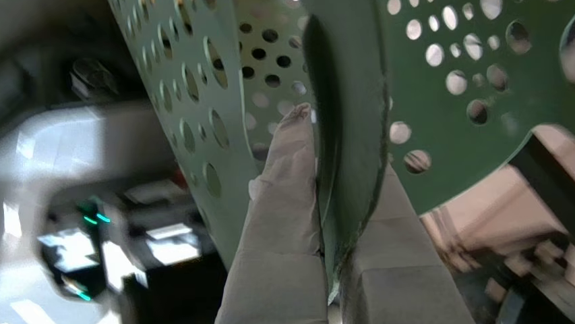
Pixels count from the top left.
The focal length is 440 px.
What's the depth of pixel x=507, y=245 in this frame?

510 mm.

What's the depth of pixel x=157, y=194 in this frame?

485 mm.

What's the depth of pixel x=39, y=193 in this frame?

407 mm.

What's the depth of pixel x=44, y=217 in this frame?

450 mm.

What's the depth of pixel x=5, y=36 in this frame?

557 mm.

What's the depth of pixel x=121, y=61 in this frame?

375 mm.

